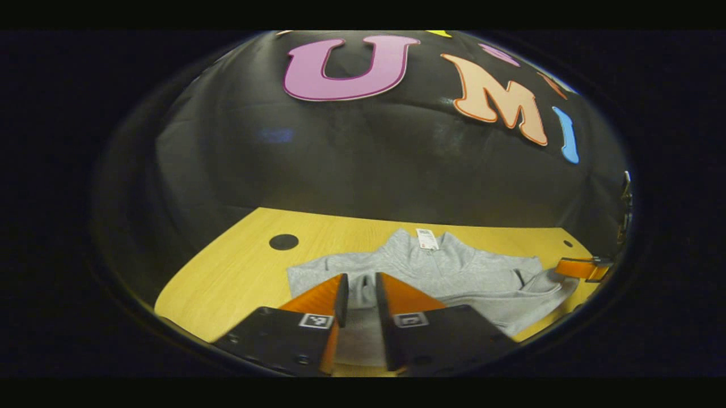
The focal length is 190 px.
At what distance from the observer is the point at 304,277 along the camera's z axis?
0.220 m

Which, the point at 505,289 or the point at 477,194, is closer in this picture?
the point at 505,289

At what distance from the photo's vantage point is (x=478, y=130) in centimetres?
32.6

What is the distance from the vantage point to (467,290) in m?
0.209

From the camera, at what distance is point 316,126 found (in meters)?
0.335

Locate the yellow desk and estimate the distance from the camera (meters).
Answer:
(238, 272), 0.214 meters

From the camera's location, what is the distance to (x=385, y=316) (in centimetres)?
8.4

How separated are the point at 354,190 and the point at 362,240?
13.3 cm

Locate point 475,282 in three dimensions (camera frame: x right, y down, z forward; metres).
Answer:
(0.181, 0.136, 0.226)

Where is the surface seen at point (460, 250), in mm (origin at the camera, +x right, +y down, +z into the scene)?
(179, 90, 290)

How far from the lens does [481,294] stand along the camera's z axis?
0.193 metres

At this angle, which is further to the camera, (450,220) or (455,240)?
(450,220)

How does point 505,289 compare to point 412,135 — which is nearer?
point 505,289

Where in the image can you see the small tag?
(424, 239)

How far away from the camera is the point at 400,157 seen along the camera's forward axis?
37.0 cm

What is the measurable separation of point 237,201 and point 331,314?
1.539 feet

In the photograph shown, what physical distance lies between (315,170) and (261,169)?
0.446 ft

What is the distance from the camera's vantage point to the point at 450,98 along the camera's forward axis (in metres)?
0.290

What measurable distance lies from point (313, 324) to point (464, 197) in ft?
1.524
